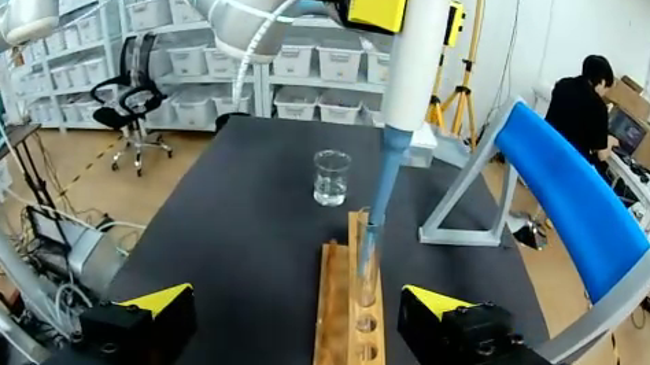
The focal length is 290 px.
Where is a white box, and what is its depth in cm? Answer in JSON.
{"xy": [295, 100], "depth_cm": 208.3}
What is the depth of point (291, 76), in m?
1.883
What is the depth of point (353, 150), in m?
0.688
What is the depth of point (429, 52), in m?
0.120
